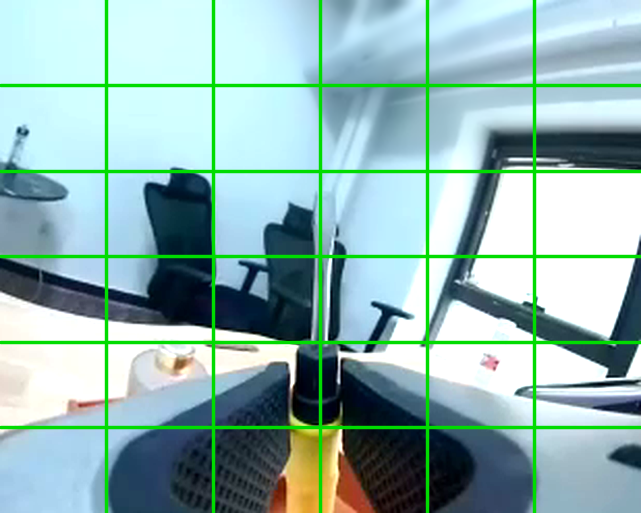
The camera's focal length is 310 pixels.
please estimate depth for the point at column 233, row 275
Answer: I'd say 2.22 m.
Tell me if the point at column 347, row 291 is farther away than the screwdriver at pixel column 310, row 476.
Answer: yep
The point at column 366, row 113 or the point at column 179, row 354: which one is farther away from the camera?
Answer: Probably the point at column 366, row 113.
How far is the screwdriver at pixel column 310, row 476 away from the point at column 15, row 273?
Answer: Somewhere around 2.39 m.
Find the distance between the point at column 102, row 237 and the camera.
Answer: It's 1.74 m away.
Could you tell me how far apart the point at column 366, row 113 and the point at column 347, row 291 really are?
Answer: I'd say 1.14 m.
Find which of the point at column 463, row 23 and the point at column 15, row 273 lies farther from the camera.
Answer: It's the point at column 15, row 273.
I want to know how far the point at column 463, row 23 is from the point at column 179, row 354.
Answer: The distance is about 1.58 m.
